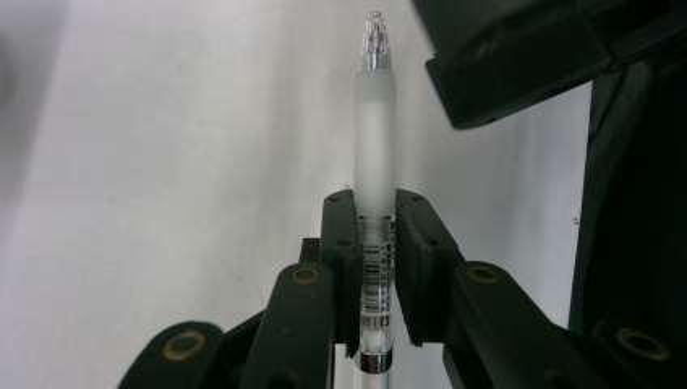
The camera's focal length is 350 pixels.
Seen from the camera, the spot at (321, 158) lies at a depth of 5.9 in.
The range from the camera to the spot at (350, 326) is 2.8 in.
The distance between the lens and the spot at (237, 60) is 6.0 in.
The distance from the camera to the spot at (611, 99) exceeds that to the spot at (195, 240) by 4.0 in.
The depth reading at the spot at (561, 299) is 6.0 in.
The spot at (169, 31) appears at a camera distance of 5.9 in.
